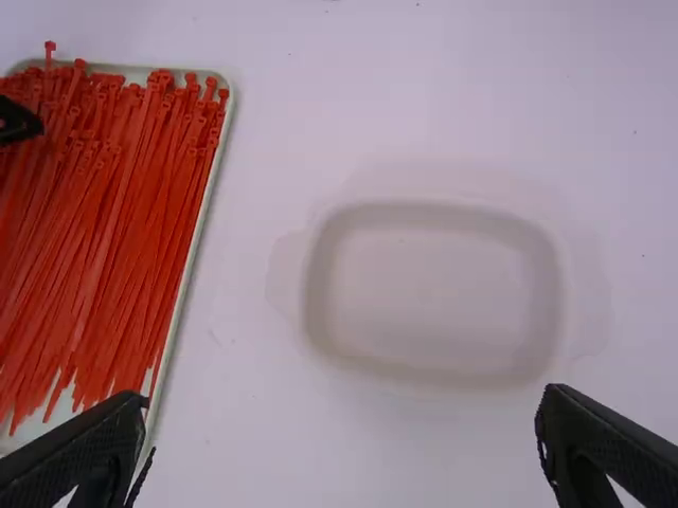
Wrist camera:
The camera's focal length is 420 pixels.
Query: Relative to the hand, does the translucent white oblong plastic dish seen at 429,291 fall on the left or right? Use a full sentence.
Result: The translucent white oblong plastic dish seen at 429,291 is positioned to the gripper's right.
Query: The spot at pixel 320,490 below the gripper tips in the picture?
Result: Yes.
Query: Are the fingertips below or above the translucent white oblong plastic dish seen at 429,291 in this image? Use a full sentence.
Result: The fingertips appear below the translucent white oblong plastic dish seen at 429,291 in the image.
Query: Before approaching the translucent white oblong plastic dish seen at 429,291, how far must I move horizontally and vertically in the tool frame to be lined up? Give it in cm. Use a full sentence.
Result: The in-plane displacement from the gripper axis to the translucent white oblong plastic dish seen at 429,291 amounts to 6.9 cm right and 9.6 cm down.
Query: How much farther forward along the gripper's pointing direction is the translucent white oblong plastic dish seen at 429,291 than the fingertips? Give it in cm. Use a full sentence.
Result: Counting only the direction the gripper points, the translucent white oblong plastic dish seen at 429,291 is ahead of the jaw tips by 21.8 cm.
